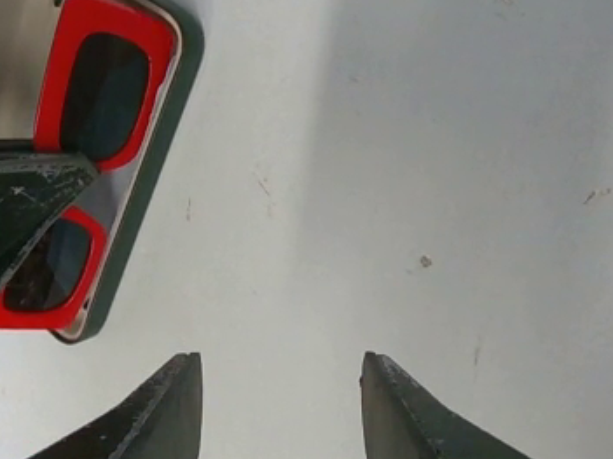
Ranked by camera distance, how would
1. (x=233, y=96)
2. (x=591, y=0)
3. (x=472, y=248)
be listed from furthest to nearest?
(x=233, y=96)
(x=472, y=248)
(x=591, y=0)

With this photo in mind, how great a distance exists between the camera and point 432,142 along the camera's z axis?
0.754 ft

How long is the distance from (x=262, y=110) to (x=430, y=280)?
0.089 m

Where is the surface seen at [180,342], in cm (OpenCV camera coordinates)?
(-5.6, 5.0, 29.9)

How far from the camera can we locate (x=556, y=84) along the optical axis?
0.209 m

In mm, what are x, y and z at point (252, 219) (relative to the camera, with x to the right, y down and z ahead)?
(-21, -4, 270)

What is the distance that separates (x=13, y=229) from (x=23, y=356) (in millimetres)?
136

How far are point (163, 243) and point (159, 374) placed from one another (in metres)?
0.172

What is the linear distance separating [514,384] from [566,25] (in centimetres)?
11.3

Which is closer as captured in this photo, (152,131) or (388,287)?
(388,287)

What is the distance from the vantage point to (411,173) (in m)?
0.235

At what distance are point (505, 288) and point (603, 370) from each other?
0.128 ft

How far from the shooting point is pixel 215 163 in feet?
0.902

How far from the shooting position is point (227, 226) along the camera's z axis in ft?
0.907

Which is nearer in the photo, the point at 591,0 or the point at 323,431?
the point at 591,0

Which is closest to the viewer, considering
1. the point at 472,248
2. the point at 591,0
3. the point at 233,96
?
the point at 591,0

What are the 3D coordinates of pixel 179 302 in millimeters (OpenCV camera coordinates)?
(-56, 32, 296)

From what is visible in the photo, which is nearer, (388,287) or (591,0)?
(591,0)

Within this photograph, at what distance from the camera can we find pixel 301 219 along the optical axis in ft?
0.850

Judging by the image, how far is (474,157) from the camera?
22.3 centimetres

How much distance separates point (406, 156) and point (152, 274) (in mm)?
129

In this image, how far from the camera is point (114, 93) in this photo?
0.848ft

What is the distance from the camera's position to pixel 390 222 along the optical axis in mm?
241
